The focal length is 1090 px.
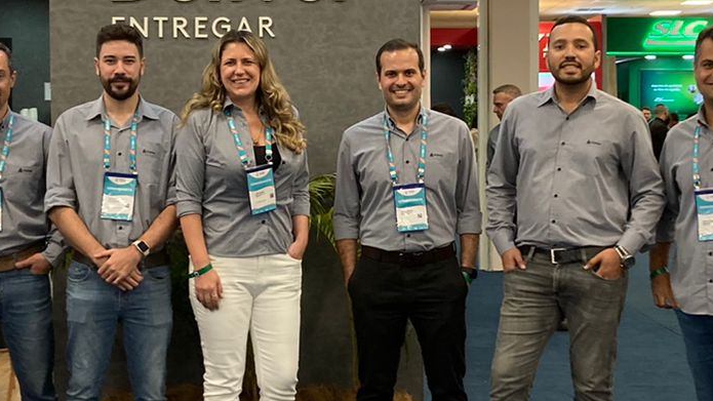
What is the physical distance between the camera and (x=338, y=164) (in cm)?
380

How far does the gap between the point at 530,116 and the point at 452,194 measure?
14.7 inches

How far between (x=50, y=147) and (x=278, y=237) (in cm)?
84

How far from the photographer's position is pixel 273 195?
3.66 metres

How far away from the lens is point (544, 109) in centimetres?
357

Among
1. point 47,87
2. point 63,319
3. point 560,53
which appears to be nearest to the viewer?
point 560,53

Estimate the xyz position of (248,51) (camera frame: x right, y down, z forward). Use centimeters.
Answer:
(-36, -50, 365)

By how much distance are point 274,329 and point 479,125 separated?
21.1 ft

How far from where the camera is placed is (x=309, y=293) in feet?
13.6

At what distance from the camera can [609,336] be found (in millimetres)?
3445

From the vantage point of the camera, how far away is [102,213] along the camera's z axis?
3.66 metres

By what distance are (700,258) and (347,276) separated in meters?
1.15

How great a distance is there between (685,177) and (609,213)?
25 centimetres

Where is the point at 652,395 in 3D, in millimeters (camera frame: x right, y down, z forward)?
(1516, 995, 5647)

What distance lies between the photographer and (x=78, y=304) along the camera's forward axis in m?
3.71

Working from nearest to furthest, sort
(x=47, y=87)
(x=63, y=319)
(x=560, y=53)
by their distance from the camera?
1. (x=560, y=53)
2. (x=63, y=319)
3. (x=47, y=87)

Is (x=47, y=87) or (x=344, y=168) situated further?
(x=47, y=87)

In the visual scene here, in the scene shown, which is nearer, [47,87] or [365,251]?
[365,251]

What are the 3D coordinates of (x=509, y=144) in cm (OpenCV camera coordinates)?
(50, -19, 361)

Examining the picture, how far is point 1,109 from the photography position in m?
3.80

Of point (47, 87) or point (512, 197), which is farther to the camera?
point (47, 87)

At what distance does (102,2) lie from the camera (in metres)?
4.04

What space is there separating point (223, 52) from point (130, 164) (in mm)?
493
